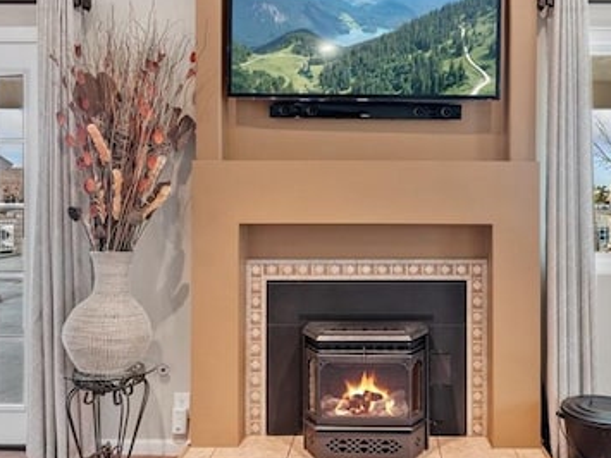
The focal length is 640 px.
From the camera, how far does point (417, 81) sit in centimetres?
316

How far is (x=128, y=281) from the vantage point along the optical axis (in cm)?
320

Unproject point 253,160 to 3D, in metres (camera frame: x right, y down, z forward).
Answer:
(-0.26, -0.35, 3.28)

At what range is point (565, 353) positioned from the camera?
3.11 meters

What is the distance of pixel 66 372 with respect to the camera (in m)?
3.37

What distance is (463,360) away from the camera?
3323 millimetres

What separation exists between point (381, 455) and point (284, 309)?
0.87 meters

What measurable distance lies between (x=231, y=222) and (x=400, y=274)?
91 cm

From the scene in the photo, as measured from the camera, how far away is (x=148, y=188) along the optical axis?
3.11 meters

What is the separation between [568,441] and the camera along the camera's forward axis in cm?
290

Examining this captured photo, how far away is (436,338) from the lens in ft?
10.9

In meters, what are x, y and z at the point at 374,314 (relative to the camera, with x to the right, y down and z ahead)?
(0.37, 0.45, 3.37)

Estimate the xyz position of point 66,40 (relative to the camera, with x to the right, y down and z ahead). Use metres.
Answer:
(-1.20, -0.95, 3.30)

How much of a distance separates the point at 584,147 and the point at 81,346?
2.58 m

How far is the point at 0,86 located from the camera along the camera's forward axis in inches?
142

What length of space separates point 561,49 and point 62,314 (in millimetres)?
2830

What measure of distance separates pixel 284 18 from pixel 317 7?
6.8 inches

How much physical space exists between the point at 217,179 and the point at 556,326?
1845 mm
